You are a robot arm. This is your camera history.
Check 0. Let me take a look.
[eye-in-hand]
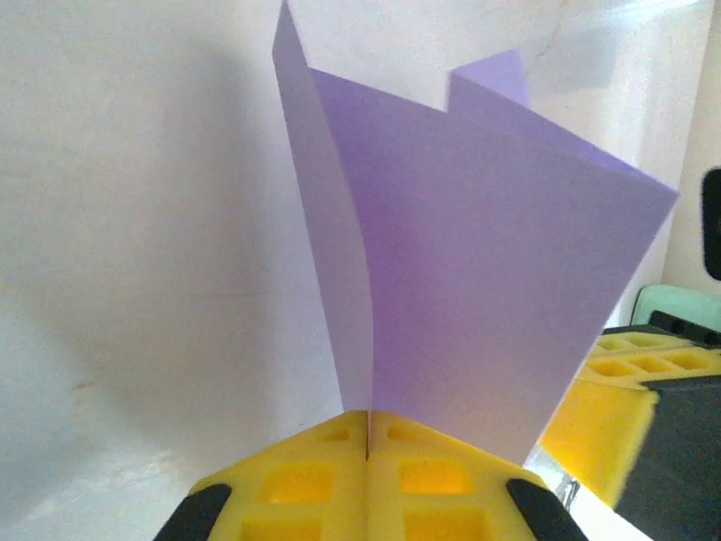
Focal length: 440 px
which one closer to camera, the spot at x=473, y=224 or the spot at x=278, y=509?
The spot at x=278, y=509

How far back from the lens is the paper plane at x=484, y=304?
About 9.2 cm

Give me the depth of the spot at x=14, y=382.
About 7.6 cm

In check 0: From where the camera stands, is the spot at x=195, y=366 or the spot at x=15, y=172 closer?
The spot at x=15, y=172

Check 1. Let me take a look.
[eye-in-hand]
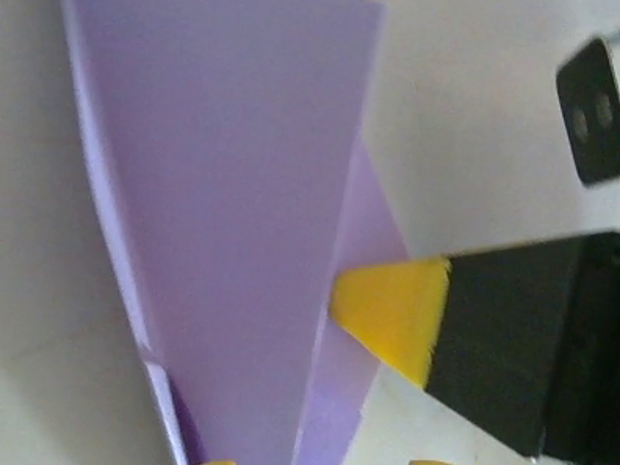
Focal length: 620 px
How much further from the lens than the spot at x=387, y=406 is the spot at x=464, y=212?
About 3.4 cm

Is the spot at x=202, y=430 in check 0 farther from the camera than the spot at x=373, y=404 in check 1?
No

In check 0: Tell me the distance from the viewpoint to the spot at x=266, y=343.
About 11.5 cm

